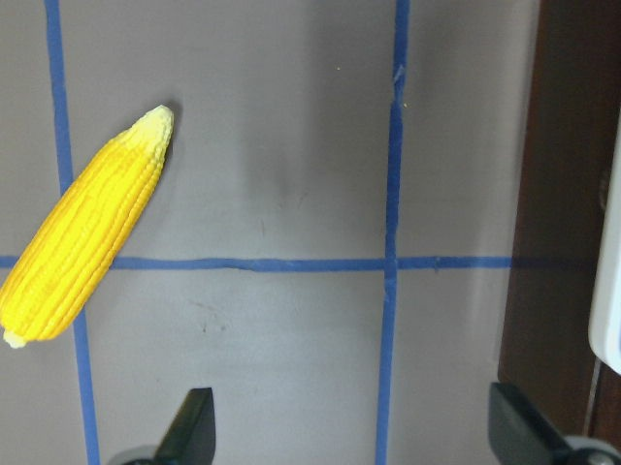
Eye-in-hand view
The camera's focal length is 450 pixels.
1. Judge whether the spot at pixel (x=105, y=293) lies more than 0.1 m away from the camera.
yes
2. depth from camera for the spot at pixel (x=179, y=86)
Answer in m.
approximately 0.307 m
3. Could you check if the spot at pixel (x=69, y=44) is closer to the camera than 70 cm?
yes
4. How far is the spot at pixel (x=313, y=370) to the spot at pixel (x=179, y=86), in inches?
approximately 9.3 in
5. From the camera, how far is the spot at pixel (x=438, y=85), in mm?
approximately 318 mm
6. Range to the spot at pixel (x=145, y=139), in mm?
approximately 285 mm
